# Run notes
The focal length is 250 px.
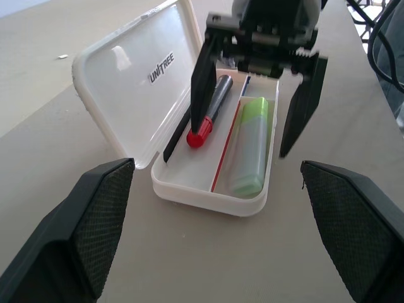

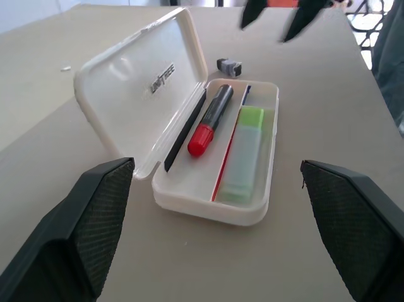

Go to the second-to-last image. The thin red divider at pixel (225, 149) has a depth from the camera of 0.210 m.
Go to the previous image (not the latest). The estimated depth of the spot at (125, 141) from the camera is 0.169 m.
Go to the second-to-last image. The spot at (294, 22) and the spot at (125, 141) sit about 0.135 m from each other.
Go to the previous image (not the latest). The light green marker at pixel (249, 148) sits 0.210 m from the camera.
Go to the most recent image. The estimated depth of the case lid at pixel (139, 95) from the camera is 0.192 m.
